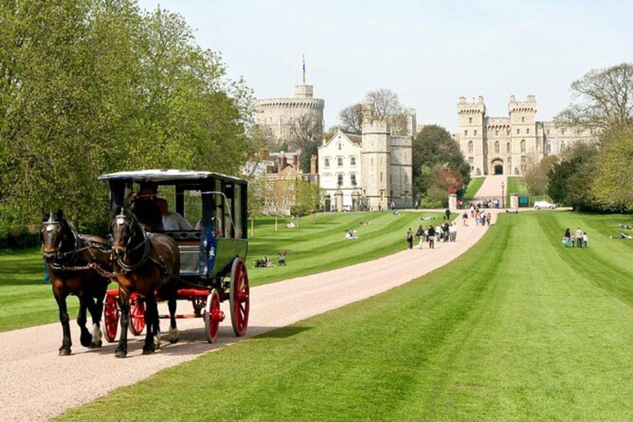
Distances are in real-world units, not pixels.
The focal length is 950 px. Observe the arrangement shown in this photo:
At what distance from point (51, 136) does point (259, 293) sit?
621 inches

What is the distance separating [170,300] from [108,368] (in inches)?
123

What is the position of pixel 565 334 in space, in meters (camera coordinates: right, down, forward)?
(5.12, 2.54, 19.47)

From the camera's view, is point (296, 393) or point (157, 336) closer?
point (296, 393)

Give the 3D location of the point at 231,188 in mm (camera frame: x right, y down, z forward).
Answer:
(-1619, -430, 17938)

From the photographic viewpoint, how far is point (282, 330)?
58.8ft

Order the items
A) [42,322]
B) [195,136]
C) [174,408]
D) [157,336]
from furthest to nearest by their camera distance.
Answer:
[195,136] > [42,322] > [157,336] > [174,408]

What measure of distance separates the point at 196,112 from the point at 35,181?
18.7 metres

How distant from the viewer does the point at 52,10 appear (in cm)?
4125

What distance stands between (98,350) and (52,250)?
1.92 meters

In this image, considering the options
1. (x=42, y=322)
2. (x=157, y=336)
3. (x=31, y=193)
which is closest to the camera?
(x=157, y=336)

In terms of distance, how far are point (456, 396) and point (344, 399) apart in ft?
5.37

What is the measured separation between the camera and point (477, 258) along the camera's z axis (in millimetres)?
51500

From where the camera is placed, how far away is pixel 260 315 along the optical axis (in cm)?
2139

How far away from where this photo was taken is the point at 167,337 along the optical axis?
16.9m

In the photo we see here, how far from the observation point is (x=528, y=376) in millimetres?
14047

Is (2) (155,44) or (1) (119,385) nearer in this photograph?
(1) (119,385)

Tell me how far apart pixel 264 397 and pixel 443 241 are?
204 ft

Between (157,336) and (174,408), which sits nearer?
(174,408)

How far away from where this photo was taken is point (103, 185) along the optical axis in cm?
4369

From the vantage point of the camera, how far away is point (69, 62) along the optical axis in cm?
4212

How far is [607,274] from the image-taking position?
42531mm

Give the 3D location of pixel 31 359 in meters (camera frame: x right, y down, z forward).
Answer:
(-4.24, 2.22, 14.09)
